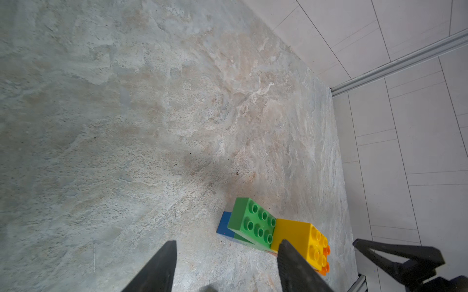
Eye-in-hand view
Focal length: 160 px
If this image is rotated 90 degrees clockwise, would the yellow brick at (296, 237) end up above or below the gripper?

Below

From the wrist camera's view, which side of the yellow brick at (296, 237) faces toward the gripper: left or right?

Left

